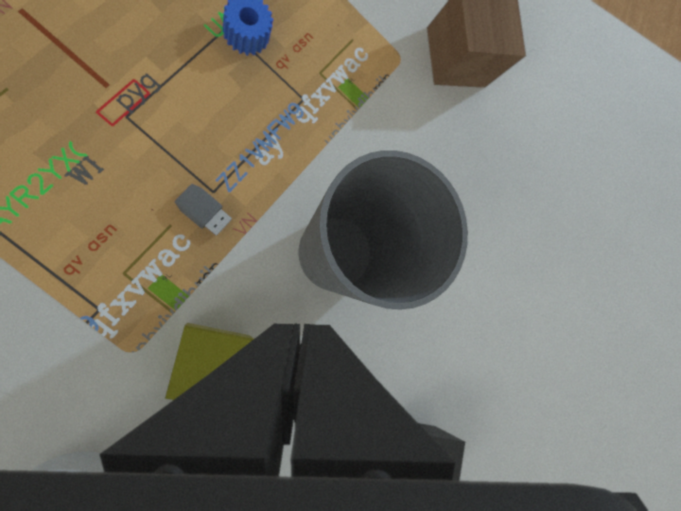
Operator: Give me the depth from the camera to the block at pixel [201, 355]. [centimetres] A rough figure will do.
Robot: Depth: 22 centimetres.
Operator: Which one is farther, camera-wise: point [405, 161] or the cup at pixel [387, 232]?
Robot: It's the cup at pixel [387, 232].
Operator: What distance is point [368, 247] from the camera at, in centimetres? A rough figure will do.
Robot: Roughly 29 centimetres from the viewpoint.
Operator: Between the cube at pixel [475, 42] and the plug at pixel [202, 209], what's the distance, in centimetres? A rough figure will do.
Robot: About 21 centimetres, straight-line.
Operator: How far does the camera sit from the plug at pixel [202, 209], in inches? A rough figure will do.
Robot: Around 10 inches.
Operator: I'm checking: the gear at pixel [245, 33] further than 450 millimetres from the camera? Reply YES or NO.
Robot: NO
